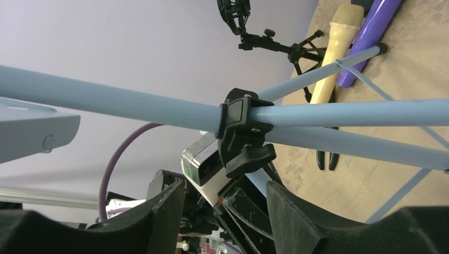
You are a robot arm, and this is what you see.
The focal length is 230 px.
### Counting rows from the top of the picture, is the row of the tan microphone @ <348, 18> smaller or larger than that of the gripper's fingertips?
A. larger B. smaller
B.

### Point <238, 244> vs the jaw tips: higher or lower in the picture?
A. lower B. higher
A.

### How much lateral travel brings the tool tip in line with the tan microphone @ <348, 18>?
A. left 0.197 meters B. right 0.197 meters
B.

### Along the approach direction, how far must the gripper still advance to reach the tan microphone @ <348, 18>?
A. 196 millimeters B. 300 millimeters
B.

